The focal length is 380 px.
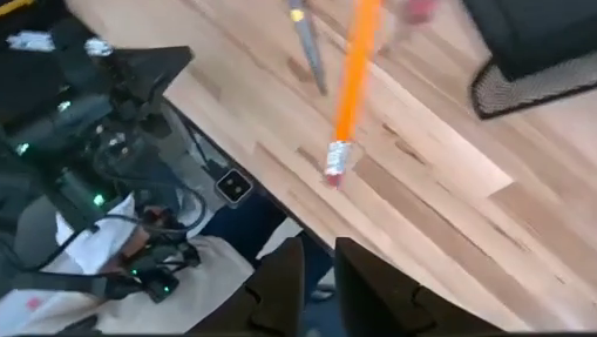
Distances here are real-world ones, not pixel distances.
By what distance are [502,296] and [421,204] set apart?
12.8 cm

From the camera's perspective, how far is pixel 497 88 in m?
0.235

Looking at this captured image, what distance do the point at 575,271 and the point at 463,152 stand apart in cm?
13.5

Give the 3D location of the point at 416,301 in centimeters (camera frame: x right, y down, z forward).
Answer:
(2.1, 2.4, 6.8)

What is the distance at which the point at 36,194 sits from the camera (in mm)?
359

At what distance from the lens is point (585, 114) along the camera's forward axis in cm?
23.4

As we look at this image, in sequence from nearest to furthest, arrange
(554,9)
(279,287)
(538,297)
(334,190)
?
(279,287)
(554,9)
(538,297)
(334,190)

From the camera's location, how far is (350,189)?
0.439 metres

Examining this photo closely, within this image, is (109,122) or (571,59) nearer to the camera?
(571,59)

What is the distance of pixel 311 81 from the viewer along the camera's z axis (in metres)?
0.368

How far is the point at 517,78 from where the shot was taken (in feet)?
0.776

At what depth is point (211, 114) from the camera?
53.7cm

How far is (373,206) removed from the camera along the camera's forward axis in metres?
0.429

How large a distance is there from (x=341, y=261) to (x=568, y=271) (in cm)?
31.3

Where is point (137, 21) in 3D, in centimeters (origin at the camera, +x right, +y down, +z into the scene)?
(-21.3, -19.4, 50.7)

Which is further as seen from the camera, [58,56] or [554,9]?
[58,56]

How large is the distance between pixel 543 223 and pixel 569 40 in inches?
5.83

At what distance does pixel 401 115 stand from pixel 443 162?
0.054m

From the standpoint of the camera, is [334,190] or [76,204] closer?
[76,204]

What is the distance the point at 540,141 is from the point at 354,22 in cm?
15.6

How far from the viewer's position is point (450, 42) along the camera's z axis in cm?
25.9

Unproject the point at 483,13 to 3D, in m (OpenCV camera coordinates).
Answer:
(0.110, -0.092, 0.234)

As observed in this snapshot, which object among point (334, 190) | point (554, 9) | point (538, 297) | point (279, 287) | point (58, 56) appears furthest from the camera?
point (334, 190)
